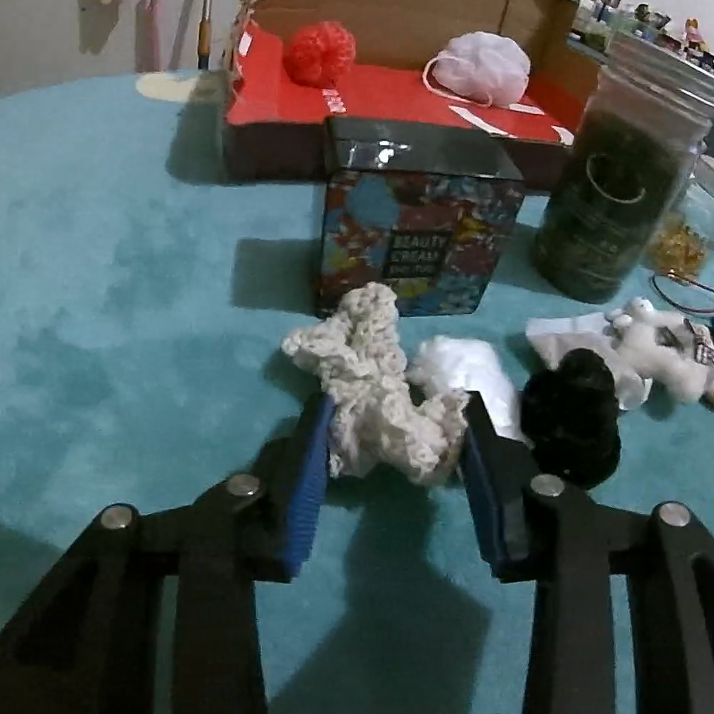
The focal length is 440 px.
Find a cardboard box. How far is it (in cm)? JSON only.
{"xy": [421, 203], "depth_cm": 13.5}
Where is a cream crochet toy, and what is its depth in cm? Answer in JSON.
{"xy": [355, 353], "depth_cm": 12.9}
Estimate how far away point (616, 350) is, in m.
0.167
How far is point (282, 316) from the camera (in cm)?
16.0
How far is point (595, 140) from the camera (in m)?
0.165
